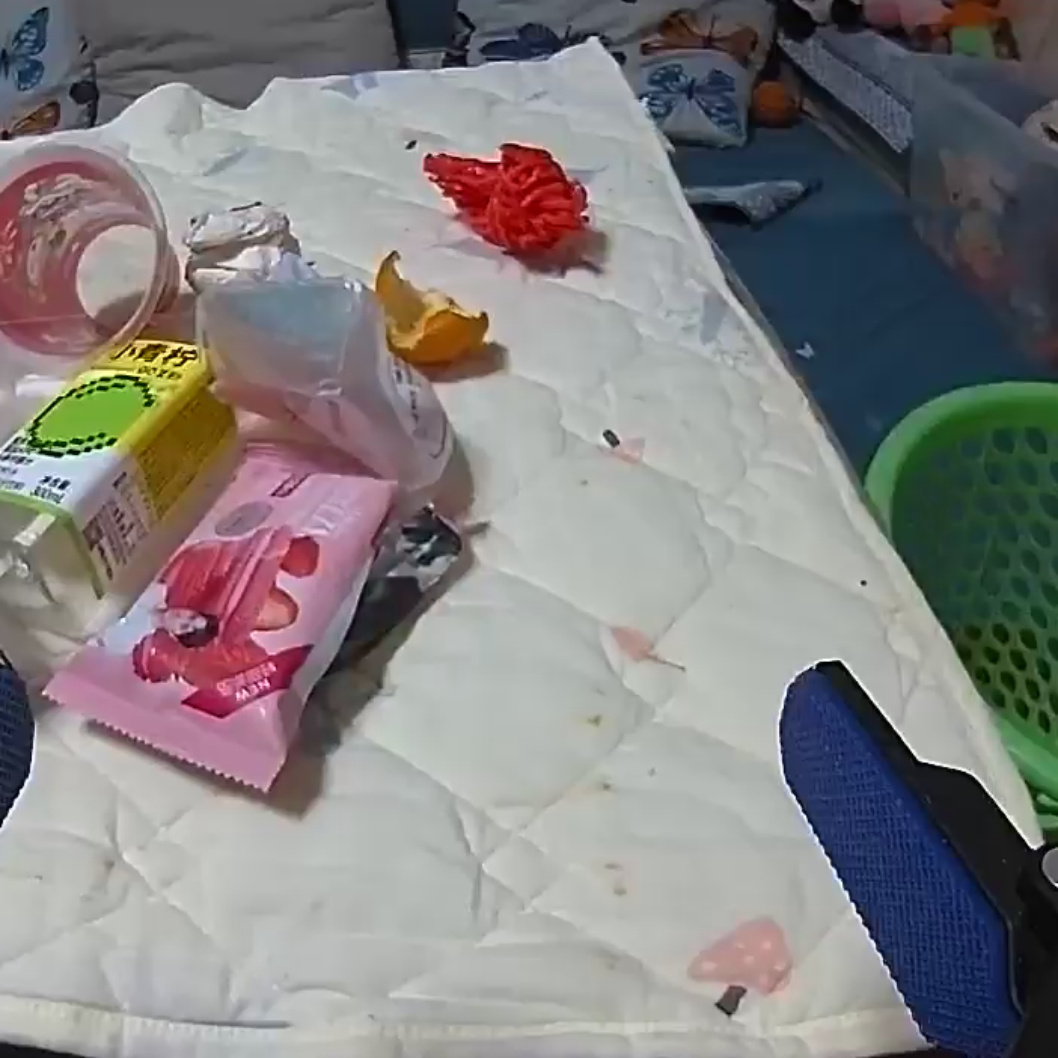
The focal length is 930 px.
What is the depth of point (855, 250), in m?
1.117
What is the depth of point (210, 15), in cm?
159.6
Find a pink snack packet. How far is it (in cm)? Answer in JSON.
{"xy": [241, 627], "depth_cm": 24.6}
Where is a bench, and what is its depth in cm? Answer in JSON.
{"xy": [550, 823], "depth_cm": 22.1}
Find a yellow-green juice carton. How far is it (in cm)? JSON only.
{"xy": [98, 454], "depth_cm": 29.1}
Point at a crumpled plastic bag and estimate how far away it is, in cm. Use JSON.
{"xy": [317, 363], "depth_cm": 29.3}
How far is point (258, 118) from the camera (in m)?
0.701
